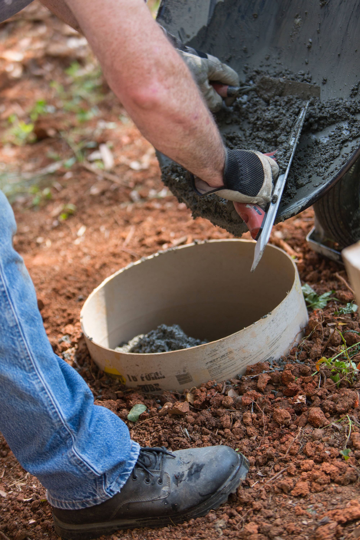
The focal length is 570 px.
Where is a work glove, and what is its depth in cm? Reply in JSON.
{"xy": [244, 179], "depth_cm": 85.9}
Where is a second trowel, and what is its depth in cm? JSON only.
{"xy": [278, 190], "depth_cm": 88.9}
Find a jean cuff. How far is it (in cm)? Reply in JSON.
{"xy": [99, 486], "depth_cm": 77.5}
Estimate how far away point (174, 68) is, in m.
0.751
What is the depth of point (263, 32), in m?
1.094
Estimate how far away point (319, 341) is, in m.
0.976
